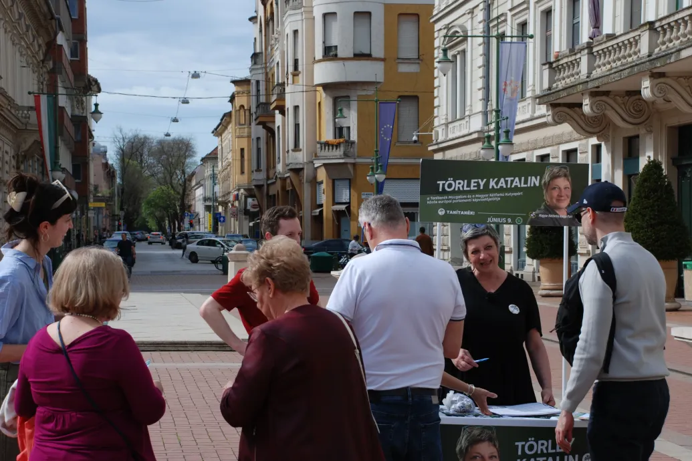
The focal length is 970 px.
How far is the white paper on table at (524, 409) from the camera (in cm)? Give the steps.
Opposite edges: (490, 411), (557, 408)
Actual size ≈ 34.8 cm
Size in the image = √((557 − 490)² + (411 − 408)²) = 67 px
Distance = focal length × actual size ÷ size in the image = 970 × 34.8 ÷ 67 = 503.8 cm
